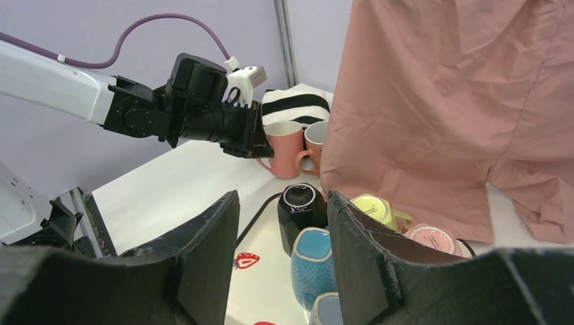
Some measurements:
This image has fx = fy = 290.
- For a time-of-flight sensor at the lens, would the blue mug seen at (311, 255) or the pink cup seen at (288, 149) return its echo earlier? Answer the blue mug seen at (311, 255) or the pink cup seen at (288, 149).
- The blue mug
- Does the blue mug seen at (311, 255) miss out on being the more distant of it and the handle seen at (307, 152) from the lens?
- Yes
